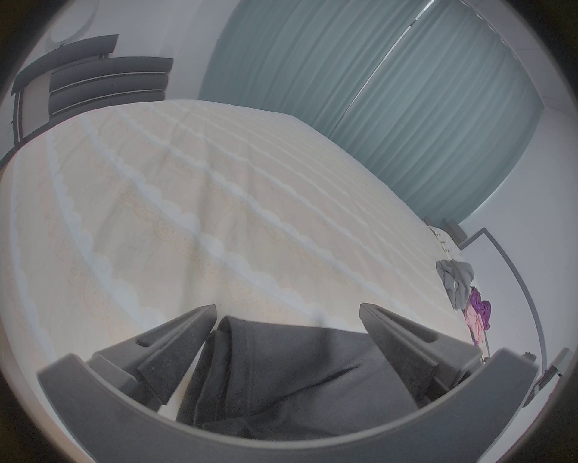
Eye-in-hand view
**Question:** Compare the spot at pixel <335, 95> with the spot at pixel <196, 278>: which one is closer to the camera? Return JSON.
**Answer:** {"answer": "spot at pixel <196, 278>"}

**Question:** How far from the camera would you say the spot at pixel <217, 233> is (centimetres)? Return JSON.
**Answer:** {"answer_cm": 13.7}

**Question:** how far away is the spot at pixel <206, 117> from the camera in this shot
Give it in centimetres. Return JSON.
**Answer:** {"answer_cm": 29.7}

**Question:** Along the viewing direction, how far away is the spot at pixel <261, 295> (centimetres)? Return JSON.
**Answer:** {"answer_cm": 12.3}

**Question:** Identify whichever of the spot at pixel <426, 221> and the spot at pixel <212, 160> lies farther from the camera. Return JSON.
**Answer:** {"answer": "spot at pixel <426, 221>"}

**Question:** How far do you reckon the spot at pixel <206, 117> is from the spot at pixel <212, 160> (centimetres)? Return JSON.
**Answer:** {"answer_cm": 21.5}

